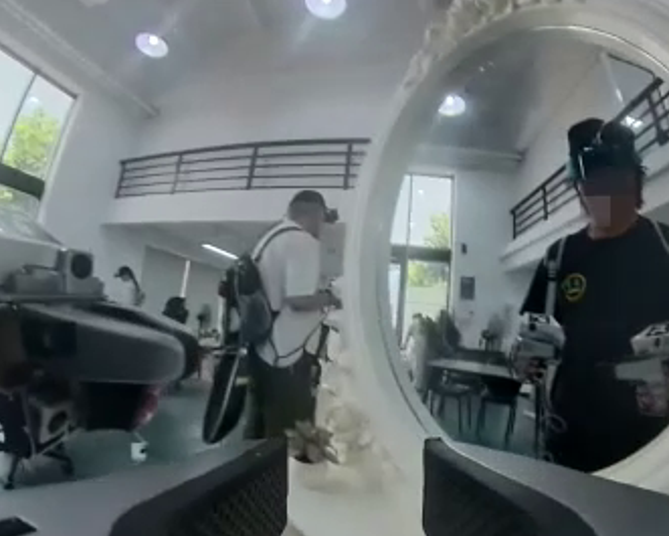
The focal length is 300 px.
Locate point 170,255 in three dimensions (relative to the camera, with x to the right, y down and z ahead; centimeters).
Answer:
(-307.9, -24.8, 546.5)

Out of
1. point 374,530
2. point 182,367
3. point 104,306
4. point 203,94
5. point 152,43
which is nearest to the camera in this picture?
point 182,367

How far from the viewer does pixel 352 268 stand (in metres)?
0.499

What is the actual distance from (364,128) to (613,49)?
162.77 inches

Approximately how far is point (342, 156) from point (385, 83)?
1365mm

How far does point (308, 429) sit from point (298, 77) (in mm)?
5053

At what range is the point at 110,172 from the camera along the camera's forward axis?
14.408ft

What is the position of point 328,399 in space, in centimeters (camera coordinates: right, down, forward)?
(-1.3, 22.5, 49.7)

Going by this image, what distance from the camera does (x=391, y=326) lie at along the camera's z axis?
464 millimetres

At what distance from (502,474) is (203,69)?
19.088ft

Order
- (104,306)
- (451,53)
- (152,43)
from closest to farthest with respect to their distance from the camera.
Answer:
1. (104,306)
2. (451,53)
3. (152,43)

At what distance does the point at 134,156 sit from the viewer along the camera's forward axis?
4581mm

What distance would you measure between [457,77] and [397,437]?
55.0cm

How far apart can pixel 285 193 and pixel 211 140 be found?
1.575m

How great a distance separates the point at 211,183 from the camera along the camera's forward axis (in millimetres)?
4243

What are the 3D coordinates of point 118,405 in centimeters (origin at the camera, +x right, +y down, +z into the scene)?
(-14.2, 8.6, 16.8)

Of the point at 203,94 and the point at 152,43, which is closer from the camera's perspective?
the point at 152,43

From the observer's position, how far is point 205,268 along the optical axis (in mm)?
5744

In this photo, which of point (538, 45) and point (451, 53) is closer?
point (538, 45)

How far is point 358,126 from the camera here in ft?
13.230

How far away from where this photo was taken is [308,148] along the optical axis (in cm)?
409.9

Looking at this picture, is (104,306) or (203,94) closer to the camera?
(104,306)

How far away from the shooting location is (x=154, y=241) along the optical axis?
5.124 m
